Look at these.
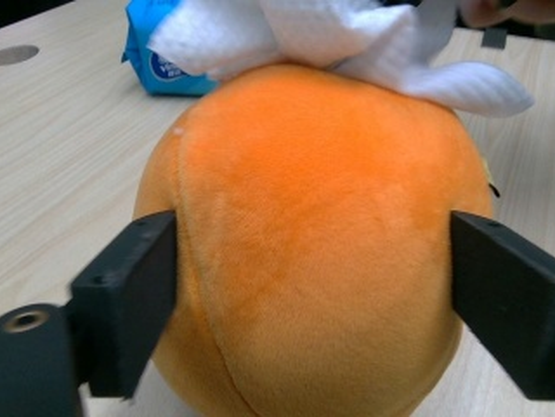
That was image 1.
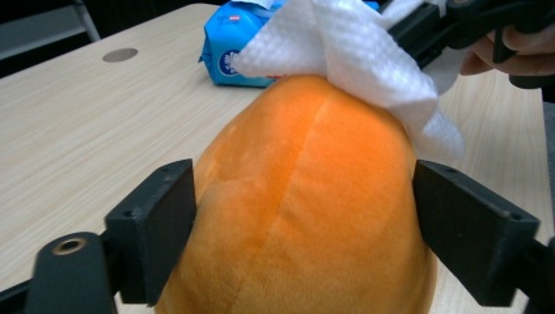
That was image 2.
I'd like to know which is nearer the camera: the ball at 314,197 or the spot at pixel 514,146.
The ball at 314,197
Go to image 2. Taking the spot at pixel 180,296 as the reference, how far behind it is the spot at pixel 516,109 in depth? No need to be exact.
20 cm
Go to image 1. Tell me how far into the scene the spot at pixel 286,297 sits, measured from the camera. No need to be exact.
8 cm
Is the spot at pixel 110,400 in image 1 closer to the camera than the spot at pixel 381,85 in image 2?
No
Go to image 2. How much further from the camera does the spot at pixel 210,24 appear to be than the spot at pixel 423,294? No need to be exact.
21 cm
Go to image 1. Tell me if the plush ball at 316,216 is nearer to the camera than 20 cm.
Yes
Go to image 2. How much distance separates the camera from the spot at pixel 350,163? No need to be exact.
10 cm
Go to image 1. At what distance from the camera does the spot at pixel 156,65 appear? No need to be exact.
29 cm
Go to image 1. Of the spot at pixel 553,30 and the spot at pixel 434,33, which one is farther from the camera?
The spot at pixel 553,30
